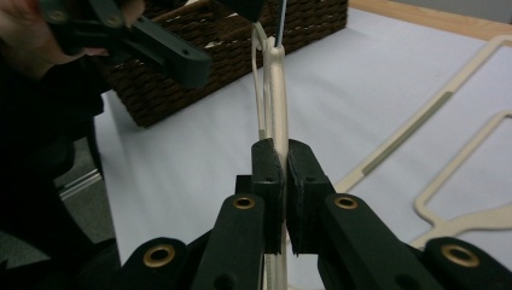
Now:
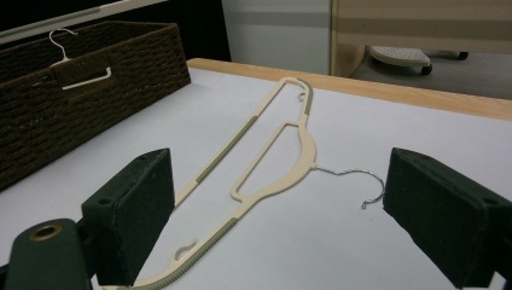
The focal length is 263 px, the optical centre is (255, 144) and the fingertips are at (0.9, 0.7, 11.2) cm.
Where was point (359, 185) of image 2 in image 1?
out of view
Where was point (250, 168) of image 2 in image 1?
[445, 174]
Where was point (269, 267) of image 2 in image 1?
out of view
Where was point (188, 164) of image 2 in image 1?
[349, 144]
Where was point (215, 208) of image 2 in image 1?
[390, 220]
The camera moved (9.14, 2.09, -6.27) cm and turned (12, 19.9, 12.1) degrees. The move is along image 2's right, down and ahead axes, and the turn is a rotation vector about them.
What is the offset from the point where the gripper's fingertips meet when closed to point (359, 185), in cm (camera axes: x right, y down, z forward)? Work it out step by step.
Same point in image 1: out of view, so can't triangulate
Depth by eye ≈ 27.8 cm
Right of the camera = (x - centre x) × depth / focal length = (359 - 255) × 27.8 / 263 = 11.0 cm
Down from the camera = (y - centre y) × depth / focal length = (185 - 144) × 27.8 / 263 = 4.3 cm
From the fingertips = (right, down, depth) - fingertips = (11.0, 4.3, 27.8) - (0.9, 0.7, 11.2) = (10.1, 3.6, 16.6) cm
Between the fingers? no
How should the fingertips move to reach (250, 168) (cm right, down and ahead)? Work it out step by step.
Same point in image 1: (445, 174)
Lens distortion: small
Corrected for the turn = (445, 174) rotated by (-12, -19.9, -12.1) degrees = (341, 195)
Parallax in x = 341 - 250 = 91 px
Pixels from centre = 341 - 255 = 86 px
Depth = (focal length × move right - pixels from centre × move ahead) / parallax = (263 × 9.14 - 86 × (-6.27)) / 91 = (2403.82 - (-539.22)) / 91 = 2943.04 / 91 = 32.3 cm
Right of the camera = (x - centre x) × depth / focal length = (250 - 255) × 32.3 / 263 = -0.6 cm
Down from the camera = (y - centre y) × depth / focal length = (168 - 144) × 32.3 / 263 = 2.9 cm
From the fingertips = (right, down, depth) - fingertips = (-0.6, 2.9, 32.3) - (0.9, 0.7, 11.2) = (-1.5, 2.2, 21.1) cm
Between the fingers? no
